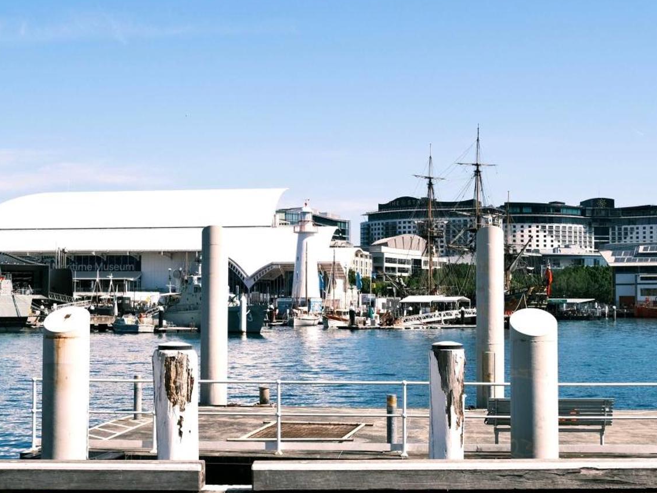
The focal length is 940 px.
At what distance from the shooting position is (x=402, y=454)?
13.8 meters

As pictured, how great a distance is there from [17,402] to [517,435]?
37217mm

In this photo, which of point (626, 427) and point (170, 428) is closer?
point (170, 428)

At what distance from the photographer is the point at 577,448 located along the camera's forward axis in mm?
13724

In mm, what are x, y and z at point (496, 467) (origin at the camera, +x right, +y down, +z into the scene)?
(1701, 2247, 9492)

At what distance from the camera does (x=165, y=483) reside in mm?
9532

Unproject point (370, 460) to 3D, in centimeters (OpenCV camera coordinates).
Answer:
(44, 227, 992)

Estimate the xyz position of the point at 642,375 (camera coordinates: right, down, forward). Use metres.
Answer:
(21.49, 8.85, 64.01)

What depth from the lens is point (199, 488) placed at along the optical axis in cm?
956

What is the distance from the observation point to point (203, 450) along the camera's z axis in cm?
1431

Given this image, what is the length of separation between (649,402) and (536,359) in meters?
37.9

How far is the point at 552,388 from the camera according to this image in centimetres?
1159

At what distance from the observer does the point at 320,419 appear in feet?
65.0

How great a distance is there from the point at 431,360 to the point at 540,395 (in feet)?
4.68

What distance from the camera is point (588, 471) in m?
9.47

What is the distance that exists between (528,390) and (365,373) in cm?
5441

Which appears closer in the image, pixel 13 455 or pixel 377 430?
pixel 377 430

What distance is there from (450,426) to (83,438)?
4.53m

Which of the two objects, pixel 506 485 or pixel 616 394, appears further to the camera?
pixel 616 394

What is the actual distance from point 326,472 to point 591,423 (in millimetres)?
7212

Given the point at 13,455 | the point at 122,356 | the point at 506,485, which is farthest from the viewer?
the point at 122,356

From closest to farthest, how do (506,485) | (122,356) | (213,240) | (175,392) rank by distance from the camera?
(506,485), (175,392), (213,240), (122,356)

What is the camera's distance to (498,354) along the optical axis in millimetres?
20140
